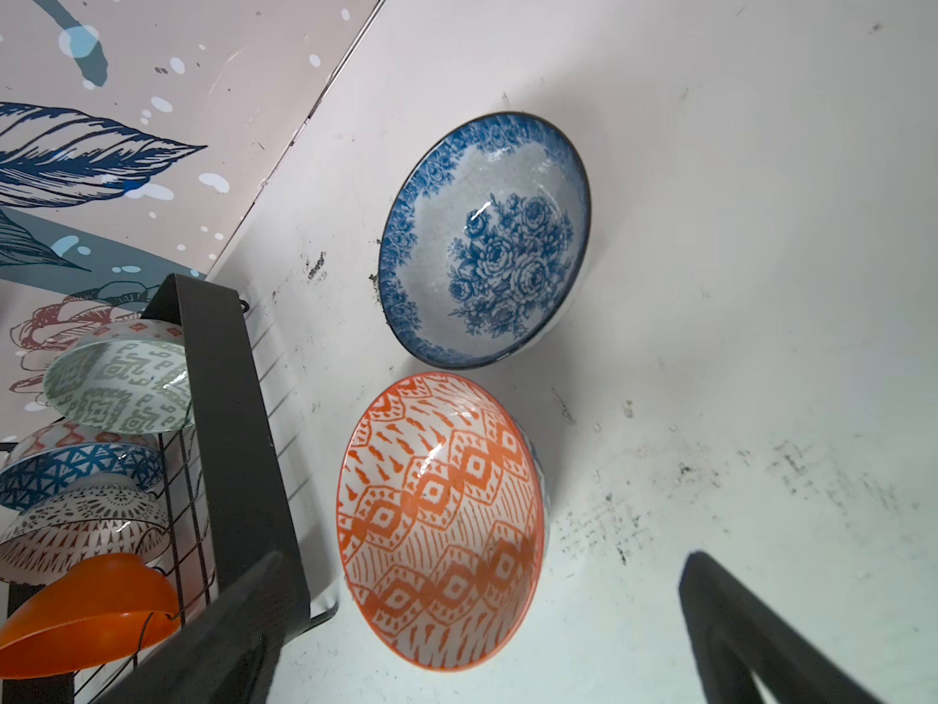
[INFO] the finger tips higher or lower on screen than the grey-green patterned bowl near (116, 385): lower
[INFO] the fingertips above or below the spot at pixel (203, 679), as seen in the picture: above
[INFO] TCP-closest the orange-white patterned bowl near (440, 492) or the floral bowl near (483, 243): the orange-white patterned bowl
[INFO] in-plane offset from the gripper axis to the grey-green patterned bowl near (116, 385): 33.3 cm to the left, then 10.2 cm down
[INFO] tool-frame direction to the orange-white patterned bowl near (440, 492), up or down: down
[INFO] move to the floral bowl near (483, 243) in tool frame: 0.1 cm to the right, then 3.3 cm up, then 17.7 cm forward
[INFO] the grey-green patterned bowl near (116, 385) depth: 35.7 cm
